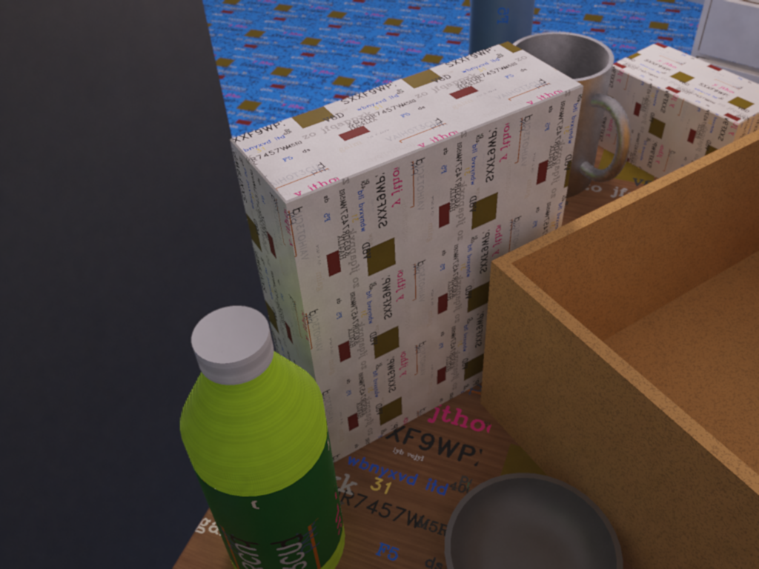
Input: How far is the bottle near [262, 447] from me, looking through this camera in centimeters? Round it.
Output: Roughly 30 cm.
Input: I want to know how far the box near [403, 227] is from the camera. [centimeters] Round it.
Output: 35 cm, roughly.
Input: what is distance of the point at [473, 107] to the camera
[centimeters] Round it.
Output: Roughly 35 cm from the viewpoint.
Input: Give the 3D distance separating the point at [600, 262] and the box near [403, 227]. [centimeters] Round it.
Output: I get 14 cm.
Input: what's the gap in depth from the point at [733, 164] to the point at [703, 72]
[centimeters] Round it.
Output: It's 14 cm farther away.
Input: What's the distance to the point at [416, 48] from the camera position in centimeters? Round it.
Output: That's 255 cm.
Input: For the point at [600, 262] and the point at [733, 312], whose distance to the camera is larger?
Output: That's the point at [733, 312].
